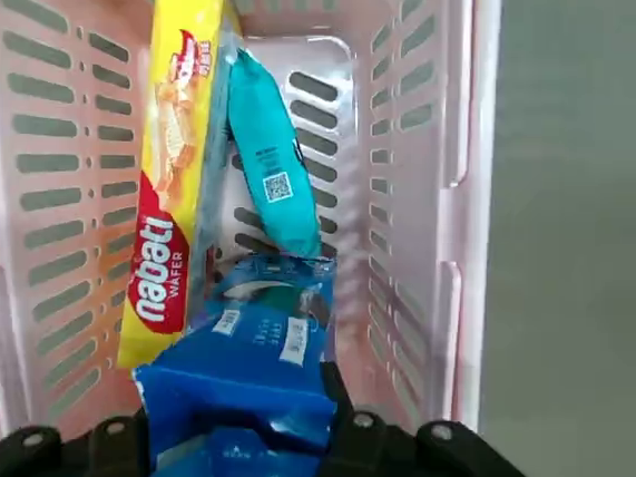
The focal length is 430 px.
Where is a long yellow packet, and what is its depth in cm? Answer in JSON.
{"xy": [177, 204], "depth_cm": 21.1}
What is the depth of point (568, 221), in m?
0.30
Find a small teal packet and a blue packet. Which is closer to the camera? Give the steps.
Small teal packet: pixel (270, 171), depth ≈ 25.4 cm
Blue packet: pixel (247, 386), depth ≈ 12.1 cm
Compare the depths: 12.1 < 25.4
Closer to the camera: blue packet
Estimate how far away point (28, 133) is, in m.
0.19
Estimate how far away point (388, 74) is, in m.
0.23
